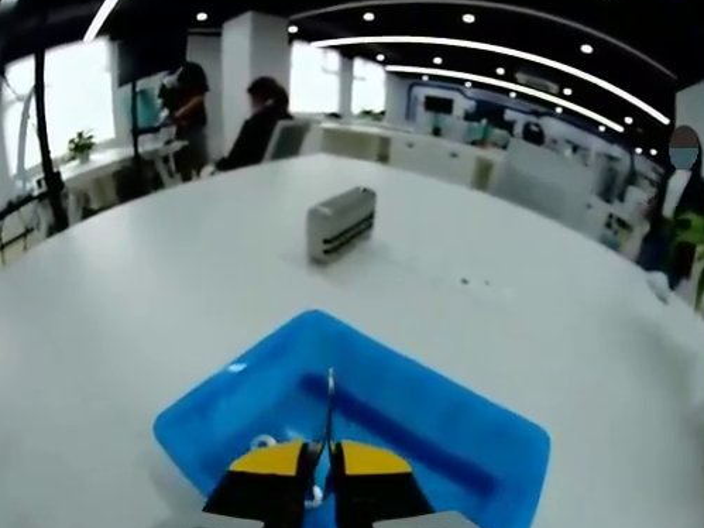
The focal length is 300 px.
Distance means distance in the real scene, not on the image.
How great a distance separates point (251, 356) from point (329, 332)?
0.050 m

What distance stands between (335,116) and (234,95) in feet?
6.935

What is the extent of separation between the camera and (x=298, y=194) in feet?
1.925

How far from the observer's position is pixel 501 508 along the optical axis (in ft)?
0.336

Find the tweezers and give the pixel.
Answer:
[329,407]

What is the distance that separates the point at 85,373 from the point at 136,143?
1.567 meters

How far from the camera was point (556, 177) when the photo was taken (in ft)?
3.359

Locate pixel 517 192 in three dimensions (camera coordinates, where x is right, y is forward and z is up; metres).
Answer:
(0.719, 1.133, 0.321)

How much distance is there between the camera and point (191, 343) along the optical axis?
0.216 meters

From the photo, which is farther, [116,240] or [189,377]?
[116,240]

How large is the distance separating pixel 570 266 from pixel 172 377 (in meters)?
0.606

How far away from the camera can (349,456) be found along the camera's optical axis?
82 millimetres

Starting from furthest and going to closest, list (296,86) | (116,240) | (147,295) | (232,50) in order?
(296,86) > (232,50) > (116,240) > (147,295)

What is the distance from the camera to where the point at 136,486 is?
103mm

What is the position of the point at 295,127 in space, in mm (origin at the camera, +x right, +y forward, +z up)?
(-289, 1500, 753)

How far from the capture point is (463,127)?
4.234 meters

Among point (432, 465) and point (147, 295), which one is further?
point (147, 295)

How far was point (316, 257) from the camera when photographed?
13.31 inches
